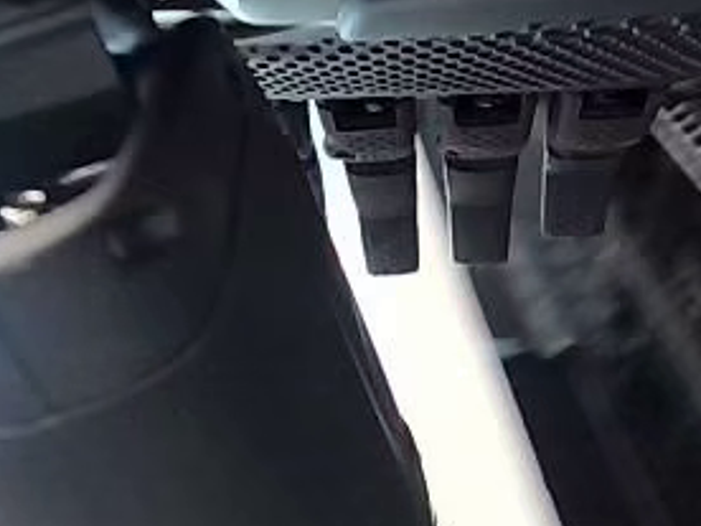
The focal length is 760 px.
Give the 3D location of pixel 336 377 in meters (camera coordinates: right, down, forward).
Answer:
(-0.001, 0.011, 0.071)

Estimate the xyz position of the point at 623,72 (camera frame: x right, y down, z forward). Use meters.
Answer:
(0.033, -0.023, 0.091)

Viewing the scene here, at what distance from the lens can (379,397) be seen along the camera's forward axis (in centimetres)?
7.8

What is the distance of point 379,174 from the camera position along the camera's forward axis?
15.2 cm

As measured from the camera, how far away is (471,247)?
0.559ft

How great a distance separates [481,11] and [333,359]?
0.108 ft

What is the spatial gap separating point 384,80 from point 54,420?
0.192 feet

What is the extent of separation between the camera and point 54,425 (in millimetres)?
61

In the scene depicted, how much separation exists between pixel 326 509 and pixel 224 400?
0.058 ft

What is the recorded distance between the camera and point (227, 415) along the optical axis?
0.209ft

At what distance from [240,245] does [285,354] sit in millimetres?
11

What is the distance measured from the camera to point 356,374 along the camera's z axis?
7.4 cm

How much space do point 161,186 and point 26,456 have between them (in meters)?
0.024

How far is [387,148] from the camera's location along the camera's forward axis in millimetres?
148

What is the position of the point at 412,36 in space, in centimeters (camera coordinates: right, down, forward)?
(0.5, -1.9, 6.3)

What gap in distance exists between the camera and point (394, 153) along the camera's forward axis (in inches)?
5.88

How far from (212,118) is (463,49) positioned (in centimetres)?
4.1

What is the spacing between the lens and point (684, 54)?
85 millimetres
